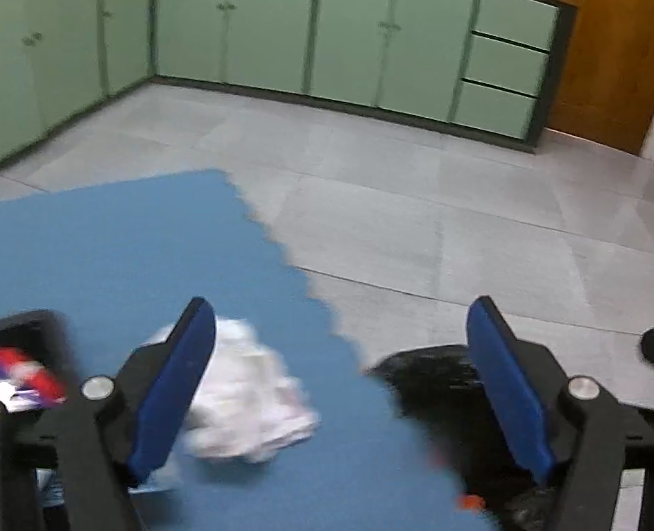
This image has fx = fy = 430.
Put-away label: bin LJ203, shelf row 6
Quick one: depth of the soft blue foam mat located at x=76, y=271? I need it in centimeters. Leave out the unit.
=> 31.3
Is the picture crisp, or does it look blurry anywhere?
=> It looks soft overall, with noticeable blur on the items near the bottom of the view.
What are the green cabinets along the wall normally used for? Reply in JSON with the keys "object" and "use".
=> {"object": "green cabinets", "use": "storing household items"}
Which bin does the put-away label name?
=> Bin LJ203
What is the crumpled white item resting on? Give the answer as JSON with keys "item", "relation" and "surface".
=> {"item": "crumpled white item", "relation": "on", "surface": "blue mat"}
